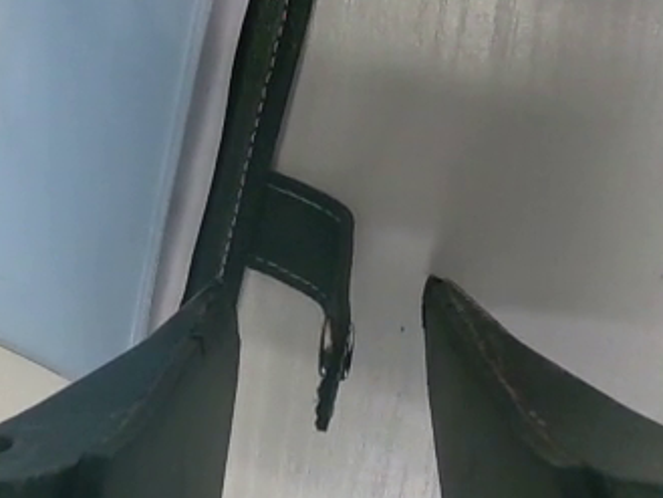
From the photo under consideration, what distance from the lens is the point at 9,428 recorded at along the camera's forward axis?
0.082 metres

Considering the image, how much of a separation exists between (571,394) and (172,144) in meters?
0.086

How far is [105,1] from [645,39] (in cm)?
9.4

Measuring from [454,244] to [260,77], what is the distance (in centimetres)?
4.8

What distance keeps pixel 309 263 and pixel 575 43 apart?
0.214 feet

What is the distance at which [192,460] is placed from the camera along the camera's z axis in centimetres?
10.5

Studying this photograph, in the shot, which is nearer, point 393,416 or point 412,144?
point 412,144

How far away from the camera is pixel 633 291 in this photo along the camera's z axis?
0.464 feet

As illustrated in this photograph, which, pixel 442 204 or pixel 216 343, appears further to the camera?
pixel 442 204

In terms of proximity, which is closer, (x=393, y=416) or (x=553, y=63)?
(x=553, y=63)

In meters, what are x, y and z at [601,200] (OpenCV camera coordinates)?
(0.048, -0.009, 0.138)

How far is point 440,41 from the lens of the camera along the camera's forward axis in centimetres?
13.7

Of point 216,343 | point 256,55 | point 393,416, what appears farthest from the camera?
point 393,416

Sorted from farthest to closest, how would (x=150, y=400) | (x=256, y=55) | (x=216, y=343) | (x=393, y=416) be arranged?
(x=393, y=416), (x=256, y=55), (x=216, y=343), (x=150, y=400)

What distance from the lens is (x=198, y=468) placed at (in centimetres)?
10.9

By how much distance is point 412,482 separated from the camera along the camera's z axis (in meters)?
0.170

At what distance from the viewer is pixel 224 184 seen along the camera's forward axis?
154mm

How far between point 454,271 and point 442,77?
0.121ft

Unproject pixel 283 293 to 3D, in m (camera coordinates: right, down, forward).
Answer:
(-0.010, 0.009, 0.163)

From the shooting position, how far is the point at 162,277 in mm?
158

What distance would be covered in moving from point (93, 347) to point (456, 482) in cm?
8.5

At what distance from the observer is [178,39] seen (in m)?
0.136

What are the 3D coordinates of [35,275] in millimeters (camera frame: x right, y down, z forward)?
(-62, 5, 166)
